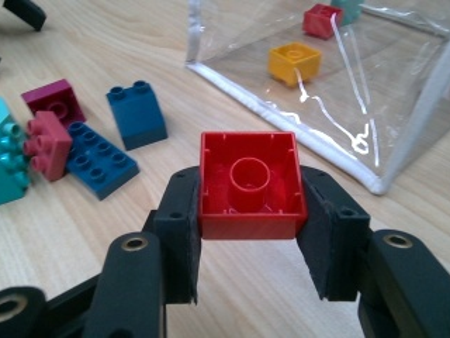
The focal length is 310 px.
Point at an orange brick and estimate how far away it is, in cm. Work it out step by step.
Location: (293, 61)
Edge pixels: (269, 56), (318, 73)
Span in the image = sqrt((318 - 269)^2 + (73 - 56)^2) = 52 px
Physical span ≈ 4.5 cm
Depth = focal length * physical span / span in the image = 310 * 4.5 / 52 = 26.8 cm
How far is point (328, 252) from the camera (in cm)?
7.4
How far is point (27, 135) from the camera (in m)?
0.228
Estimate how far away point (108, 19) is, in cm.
36.9
